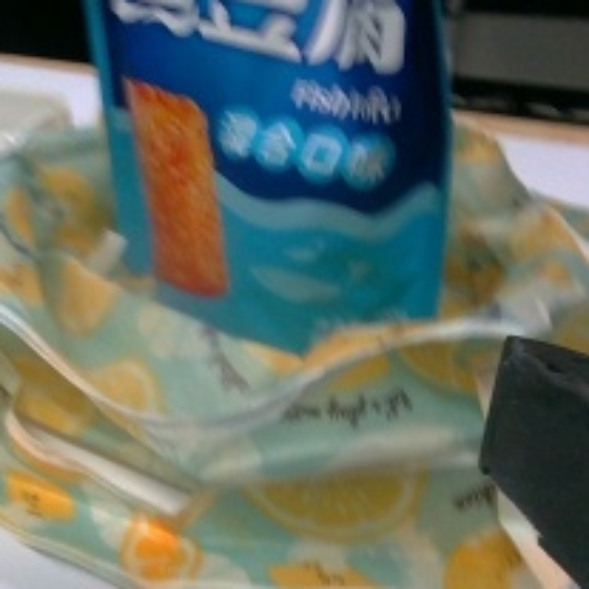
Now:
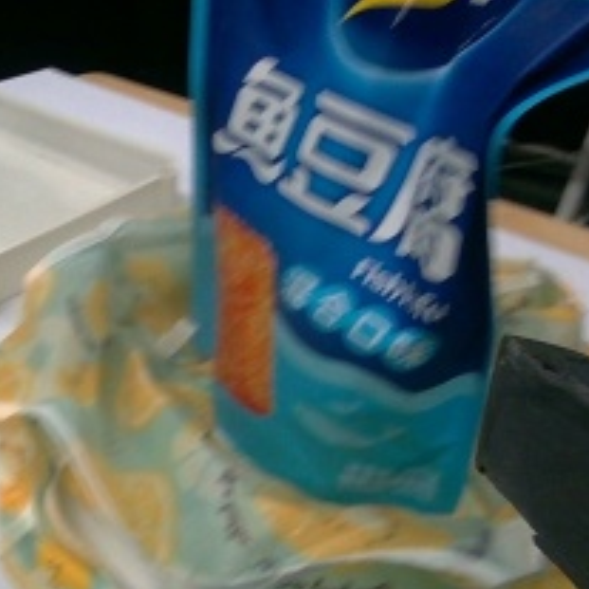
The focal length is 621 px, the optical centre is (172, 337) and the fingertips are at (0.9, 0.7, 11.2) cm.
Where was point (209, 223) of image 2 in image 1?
[123, 115]
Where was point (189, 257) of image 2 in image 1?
[105, 166]
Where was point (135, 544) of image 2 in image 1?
[126, 407]
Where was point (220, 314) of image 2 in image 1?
[153, 204]
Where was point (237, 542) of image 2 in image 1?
[237, 388]
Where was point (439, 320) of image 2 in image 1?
[397, 120]
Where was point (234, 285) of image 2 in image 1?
[167, 162]
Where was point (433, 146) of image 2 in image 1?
out of view
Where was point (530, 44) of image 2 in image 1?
out of view
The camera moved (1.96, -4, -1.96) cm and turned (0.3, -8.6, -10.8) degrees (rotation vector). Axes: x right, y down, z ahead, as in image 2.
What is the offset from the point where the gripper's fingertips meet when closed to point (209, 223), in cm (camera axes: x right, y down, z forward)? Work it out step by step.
Same point in image 1: (123, 115)
Lens distortion: small
With the camera's turn undone = (123, 115) rotated by (-0.3, 8.6, 10.8) degrees = (258, 121)
Parallax in y = 121 - 223 = -102 px
Pixels from centre = 121 - 337 = -216 px
Depth = (focal length * move down - pixels from centre * move ahead) / parallax = (621 * (-4) - (-216) * (-1.96)) / (-102) = (-2484 - 423.36) / (-102) = -2907.36 / (-102) = 28.5 cm
Right of the camera = (x - centre x) * depth / focal length = (209 - 172) * 28.5 / 621 = 1.7 cm
Down from the camera = (y - centre y) * depth / focal length = (223 - 337) * 28.5 / 621 = -5.2 cm
From the fingertips = (right, down, depth) - fingertips = (1.7, -5.2, 28.5) - (0.9, 0.7, 11.2) = (0.8, -5.9, 17.3) cm
Between the fingers? no
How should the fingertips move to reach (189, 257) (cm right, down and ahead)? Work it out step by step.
Same point in image 1: (105, 166)
Lens distortion: small
With the camera's turn undone = (105, 166) rotated by (-0.3, 8.6, 10.8) degrees = (231, 169)
Parallax in y = 169 - 257 = -88 px
Pixels from centre = 169 - 337 = -168 px
Depth = (focal length * move down - pixels from centre * move ahead) / parallax = (621 * (-4) - (-168) * (-1.96)) / (-88) = (-2484 - 329.28) / (-88) = -2813.28 / (-88) = 32.0 cm
Right of the camera = (x - centre x) * depth / focal length = (189 - 172) * 32.0 / 621 = 0.9 cm
Down from the camera = (y - centre y) * depth / focal length = (257 - 337) * 32.0 / 621 = -4.1 cm
From the fingertips = (right, down, depth) - fingertips = (0.9, -4.1, 32.0) - (0.9, 0.7, 11.2) = (0.0, -4.8, 20.8) cm
Between the fingers? no
